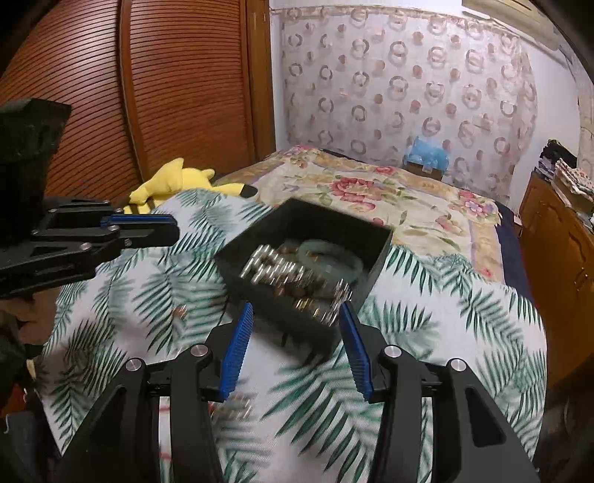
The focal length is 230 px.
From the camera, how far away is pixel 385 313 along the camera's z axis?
20.8cm

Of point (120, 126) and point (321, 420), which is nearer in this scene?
point (321, 420)

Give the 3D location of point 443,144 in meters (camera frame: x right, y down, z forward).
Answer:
(1.206, -0.867, 1.441)

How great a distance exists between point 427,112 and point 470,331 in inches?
74.90

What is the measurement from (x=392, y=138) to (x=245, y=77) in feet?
4.224

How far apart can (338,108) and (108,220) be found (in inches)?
82.86

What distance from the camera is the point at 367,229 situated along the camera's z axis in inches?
9.05

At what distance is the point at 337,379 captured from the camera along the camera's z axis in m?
0.164

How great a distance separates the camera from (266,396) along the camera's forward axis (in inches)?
6.14

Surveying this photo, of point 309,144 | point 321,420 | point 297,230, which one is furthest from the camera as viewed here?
point 309,144

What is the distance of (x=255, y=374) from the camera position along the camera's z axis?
0.171m

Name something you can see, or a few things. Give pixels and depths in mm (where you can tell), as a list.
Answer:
- green bangle (334, 256)
- palm-leaf cloth (426, 334): 184 mm
- pearl necklace (267, 266)
- black open box (375, 256)

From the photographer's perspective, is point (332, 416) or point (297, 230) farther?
point (297, 230)

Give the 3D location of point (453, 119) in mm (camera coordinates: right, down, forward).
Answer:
(1253, -1040, 1265)

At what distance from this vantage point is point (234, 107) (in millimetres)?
1055

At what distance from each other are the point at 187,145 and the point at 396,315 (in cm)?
109.6

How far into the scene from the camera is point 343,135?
73.89 inches

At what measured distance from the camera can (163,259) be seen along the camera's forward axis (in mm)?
285
